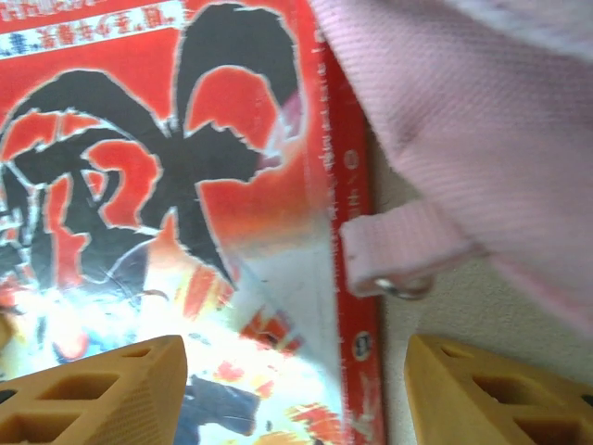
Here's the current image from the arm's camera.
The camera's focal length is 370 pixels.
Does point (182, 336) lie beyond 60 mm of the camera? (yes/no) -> Yes.
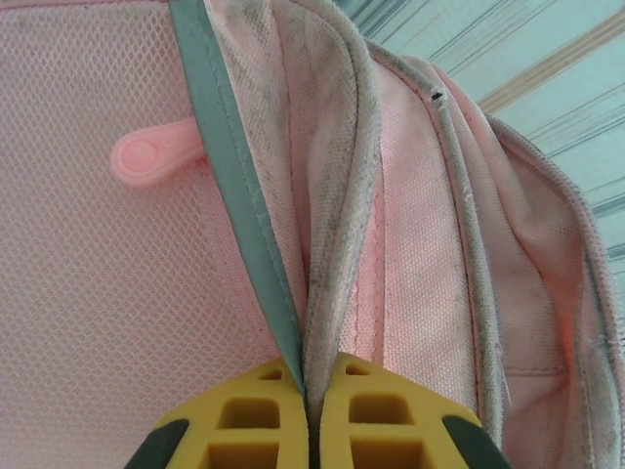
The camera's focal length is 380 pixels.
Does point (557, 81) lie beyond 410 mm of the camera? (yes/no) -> Yes.
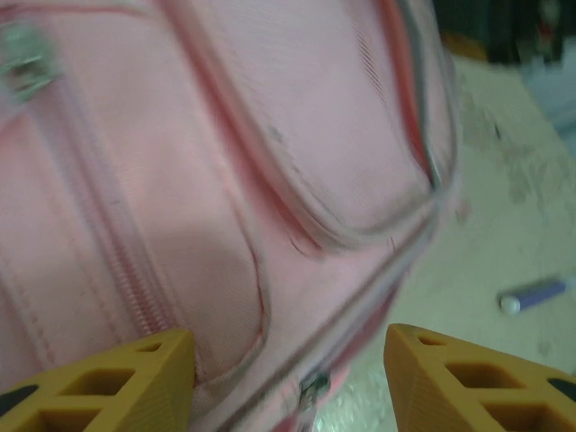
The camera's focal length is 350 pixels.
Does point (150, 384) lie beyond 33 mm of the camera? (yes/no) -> Yes.
